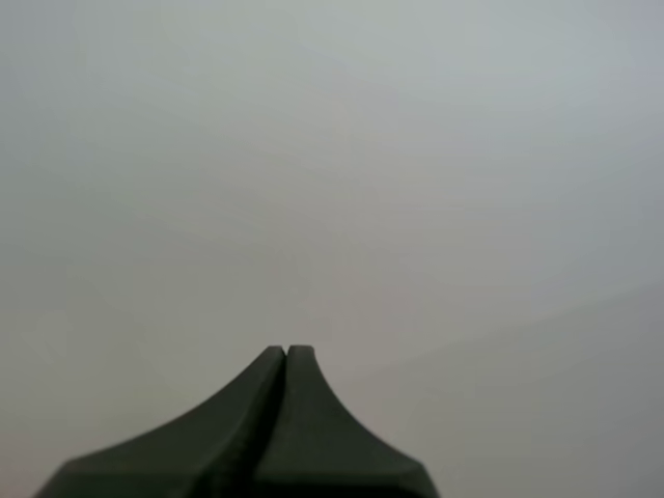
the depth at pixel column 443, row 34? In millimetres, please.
263 mm
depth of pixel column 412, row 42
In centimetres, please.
26.6 cm
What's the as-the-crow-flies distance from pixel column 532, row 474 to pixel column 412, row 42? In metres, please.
0.377 m
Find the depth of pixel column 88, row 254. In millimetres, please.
347 mm
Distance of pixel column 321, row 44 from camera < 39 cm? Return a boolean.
true
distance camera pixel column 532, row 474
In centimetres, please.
36.0 cm
